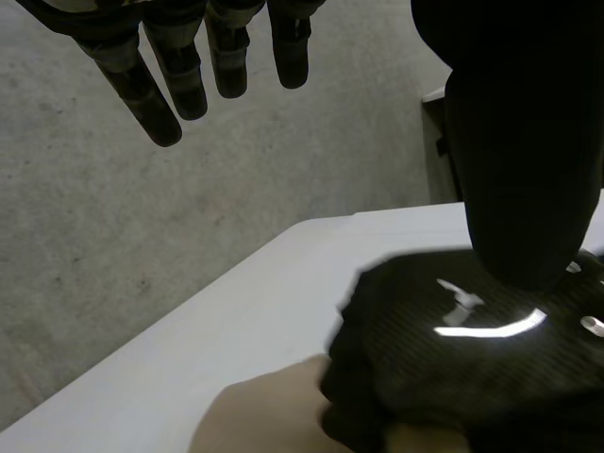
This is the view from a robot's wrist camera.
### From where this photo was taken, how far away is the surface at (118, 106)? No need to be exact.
About 81 centimetres from the camera.

